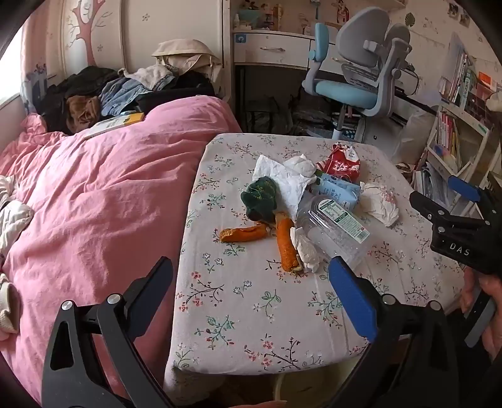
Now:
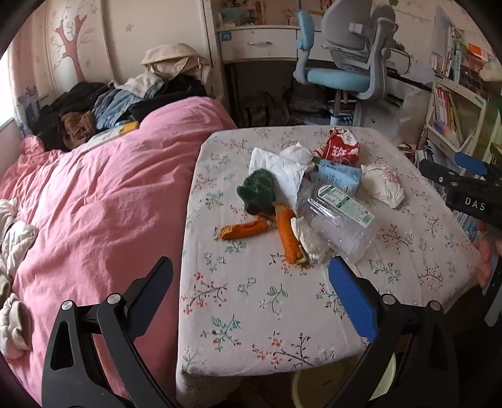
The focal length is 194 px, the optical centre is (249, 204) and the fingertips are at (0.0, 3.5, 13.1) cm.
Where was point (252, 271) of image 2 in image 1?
[248, 275]
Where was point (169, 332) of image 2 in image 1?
[161, 327]
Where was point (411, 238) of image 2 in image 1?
[402, 257]
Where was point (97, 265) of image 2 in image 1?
[94, 255]
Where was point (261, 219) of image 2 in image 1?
[261, 225]
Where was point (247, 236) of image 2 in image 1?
[246, 241]
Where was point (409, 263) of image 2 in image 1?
[397, 280]
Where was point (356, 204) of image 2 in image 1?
[354, 221]
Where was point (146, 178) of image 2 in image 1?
[150, 172]
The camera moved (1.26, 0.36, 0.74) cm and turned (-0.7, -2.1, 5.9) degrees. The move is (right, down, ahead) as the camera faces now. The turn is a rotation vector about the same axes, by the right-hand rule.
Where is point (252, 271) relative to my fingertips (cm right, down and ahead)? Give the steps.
In image 1: (248, 275)
Lens distortion: too large to triangulate
Depth ≈ 21.3 cm
Right of the camera ≈ 0.3 cm
Down from the camera ≈ 7.8 cm
From the fingertips = (right, down, depth) - fingertips = (0.3, 7.8, 21.3) - (0.0, 3.5, 13.1) = (0.3, 4.3, 8.2) cm
Between the fingers? no
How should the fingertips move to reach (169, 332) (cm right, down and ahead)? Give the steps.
In image 1: (161, 327)
Lens distortion: too large to triangulate
Depth ≈ 17.5 cm
Right of the camera ≈ -9.4 cm
Down from the camera ≈ 15.0 cm
From the fingertips = (right, down, depth) - fingertips = (-9.4, 15.0, 17.5) - (0.0, 3.5, 13.1) = (-9.4, 11.5, 4.4) cm
Between the fingers? no
